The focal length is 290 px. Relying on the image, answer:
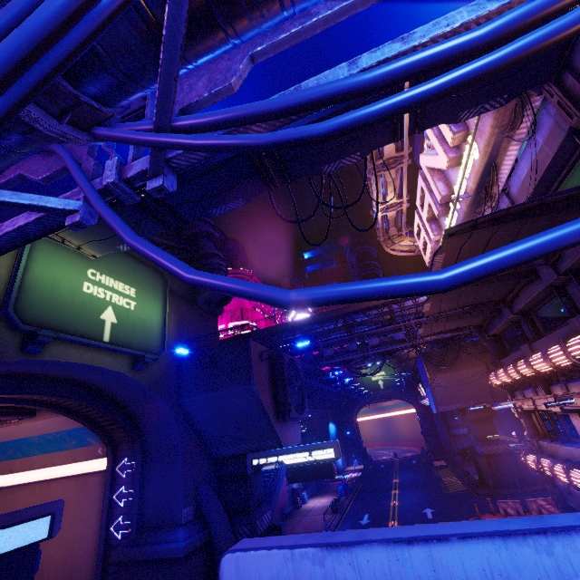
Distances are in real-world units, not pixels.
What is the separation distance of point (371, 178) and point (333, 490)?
39.2 meters

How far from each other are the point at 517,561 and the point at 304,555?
138cm

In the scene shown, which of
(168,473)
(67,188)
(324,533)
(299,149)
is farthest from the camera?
(168,473)

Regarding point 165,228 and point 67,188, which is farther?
point 165,228

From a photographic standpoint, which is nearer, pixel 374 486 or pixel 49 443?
pixel 49 443

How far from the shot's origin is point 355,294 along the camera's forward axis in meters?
1.64

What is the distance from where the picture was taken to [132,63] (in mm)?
2377

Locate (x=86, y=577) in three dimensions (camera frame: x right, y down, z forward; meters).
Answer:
(-11.26, 15.92, 16.05)

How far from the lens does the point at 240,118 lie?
2434 mm

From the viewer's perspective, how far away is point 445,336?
1134 inches

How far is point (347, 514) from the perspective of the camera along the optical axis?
28.9 m

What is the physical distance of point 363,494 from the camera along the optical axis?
3541 cm

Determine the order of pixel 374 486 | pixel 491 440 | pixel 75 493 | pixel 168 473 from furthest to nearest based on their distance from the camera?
pixel 374 486
pixel 491 440
pixel 75 493
pixel 168 473

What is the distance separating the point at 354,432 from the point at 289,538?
65269 mm

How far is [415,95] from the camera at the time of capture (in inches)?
66.0

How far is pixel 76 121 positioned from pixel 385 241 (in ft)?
96.5

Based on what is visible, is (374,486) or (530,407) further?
(374,486)

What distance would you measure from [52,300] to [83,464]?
45.9 ft

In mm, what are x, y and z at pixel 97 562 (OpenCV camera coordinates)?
(-10257, 14504, 15445)

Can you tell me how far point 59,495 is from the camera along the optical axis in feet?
59.9

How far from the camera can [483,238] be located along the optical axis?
372 inches

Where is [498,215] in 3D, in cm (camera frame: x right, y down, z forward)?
(602, -215, 835)

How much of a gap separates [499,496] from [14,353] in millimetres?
37325
